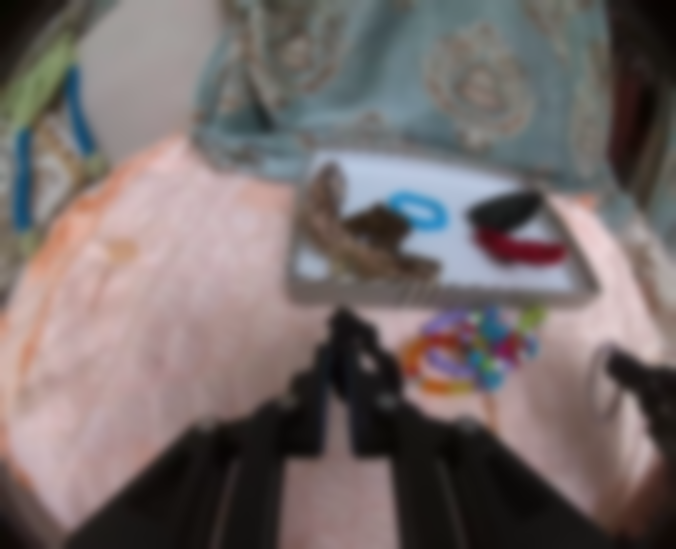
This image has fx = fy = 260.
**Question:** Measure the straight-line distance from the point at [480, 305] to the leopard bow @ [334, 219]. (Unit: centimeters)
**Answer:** 13.5

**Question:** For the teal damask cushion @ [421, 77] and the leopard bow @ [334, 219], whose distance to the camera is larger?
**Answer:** teal damask cushion

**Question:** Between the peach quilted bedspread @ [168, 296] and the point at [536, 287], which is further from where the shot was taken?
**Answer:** point at [536, 287]

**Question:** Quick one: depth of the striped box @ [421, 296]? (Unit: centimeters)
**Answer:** 17.6

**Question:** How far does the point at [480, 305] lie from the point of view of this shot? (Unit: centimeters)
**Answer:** 18.6

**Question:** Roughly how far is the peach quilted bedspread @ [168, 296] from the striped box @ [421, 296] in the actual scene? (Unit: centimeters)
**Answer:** 18.5

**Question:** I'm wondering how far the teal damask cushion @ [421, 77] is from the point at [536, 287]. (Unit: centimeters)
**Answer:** 33.5

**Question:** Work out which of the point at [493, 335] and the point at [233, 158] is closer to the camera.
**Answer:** point at [493, 335]

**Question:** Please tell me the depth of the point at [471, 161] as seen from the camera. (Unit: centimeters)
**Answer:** 30.4

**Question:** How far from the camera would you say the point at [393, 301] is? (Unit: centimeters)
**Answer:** 18.1

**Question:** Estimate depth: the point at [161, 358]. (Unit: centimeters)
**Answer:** 13.7

